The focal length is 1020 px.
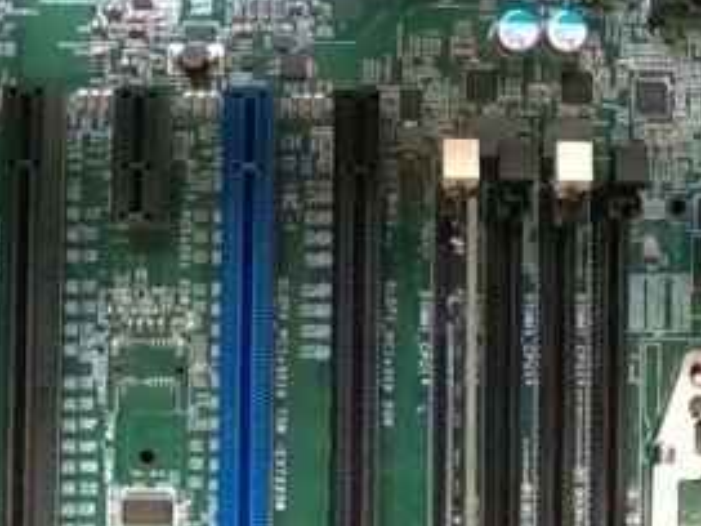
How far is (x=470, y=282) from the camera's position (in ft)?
0.639

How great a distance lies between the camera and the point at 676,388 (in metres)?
0.196

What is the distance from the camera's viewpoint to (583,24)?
0.188 metres

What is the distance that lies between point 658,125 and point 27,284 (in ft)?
0.409

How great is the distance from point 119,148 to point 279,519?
0.077 meters

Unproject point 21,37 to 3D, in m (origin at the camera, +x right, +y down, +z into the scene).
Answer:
(-0.063, -0.044, 0.197)

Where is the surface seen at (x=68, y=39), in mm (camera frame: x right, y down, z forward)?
(-55, -43, 197)

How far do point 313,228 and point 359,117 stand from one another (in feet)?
0.077

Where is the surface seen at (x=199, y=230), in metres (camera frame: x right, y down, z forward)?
(-0.029, -0.006, 0.197)

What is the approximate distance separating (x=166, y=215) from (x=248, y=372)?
0.111ft

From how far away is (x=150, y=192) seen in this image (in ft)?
0.623

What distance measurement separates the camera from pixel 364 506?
0.619 ft

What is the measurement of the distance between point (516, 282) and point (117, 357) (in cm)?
7.8

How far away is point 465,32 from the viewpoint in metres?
0.197

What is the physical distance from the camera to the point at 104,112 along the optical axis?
197 mm

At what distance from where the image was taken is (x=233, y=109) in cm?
18.9

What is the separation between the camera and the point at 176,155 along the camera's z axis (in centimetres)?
19.8

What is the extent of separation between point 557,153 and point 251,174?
0.184 ft
